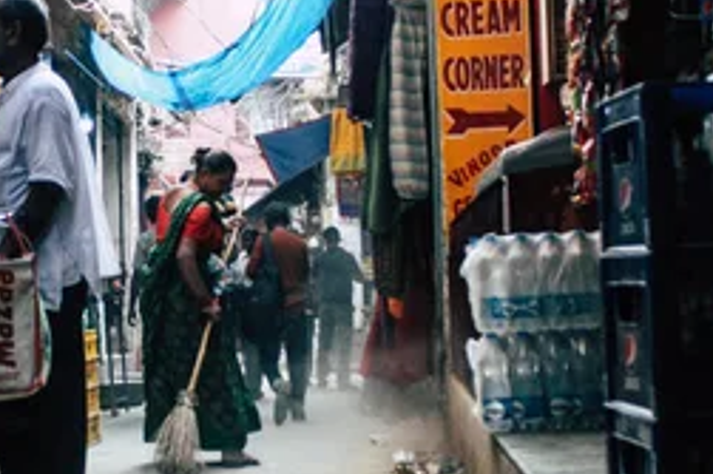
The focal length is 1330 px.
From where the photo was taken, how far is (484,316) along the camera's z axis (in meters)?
5.15

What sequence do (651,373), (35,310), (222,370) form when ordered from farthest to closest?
(222,370)
(35,310)
(651,373)

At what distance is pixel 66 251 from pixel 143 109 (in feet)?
64.8

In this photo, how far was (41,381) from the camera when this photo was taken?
4.24 meters

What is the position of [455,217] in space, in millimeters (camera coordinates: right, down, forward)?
(591, -118, 8113)

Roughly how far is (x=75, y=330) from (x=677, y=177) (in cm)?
280

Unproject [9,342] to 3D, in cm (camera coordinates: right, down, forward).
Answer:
(-112, 34, 422)

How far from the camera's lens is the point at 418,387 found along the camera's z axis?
34.7 ft

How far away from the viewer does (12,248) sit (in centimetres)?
454

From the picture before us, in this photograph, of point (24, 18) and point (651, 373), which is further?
point (24, 18)

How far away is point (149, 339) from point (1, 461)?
328cm

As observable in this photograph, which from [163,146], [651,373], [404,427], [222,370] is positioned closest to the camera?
[651,373]

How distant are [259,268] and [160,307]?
3.76 metres

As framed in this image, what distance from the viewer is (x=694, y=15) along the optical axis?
4333 mm

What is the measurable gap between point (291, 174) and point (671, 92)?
48.4 feet

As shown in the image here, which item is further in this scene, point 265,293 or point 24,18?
point 265,293

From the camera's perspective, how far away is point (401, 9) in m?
9.59

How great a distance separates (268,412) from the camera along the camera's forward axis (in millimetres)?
12323

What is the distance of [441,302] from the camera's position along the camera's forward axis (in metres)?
9.04

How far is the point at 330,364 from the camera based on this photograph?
17.1m

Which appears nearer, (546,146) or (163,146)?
(546,146)

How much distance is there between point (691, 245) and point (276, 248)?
9.52m

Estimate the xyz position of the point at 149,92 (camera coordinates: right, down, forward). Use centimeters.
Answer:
(-219, -153, 1394)
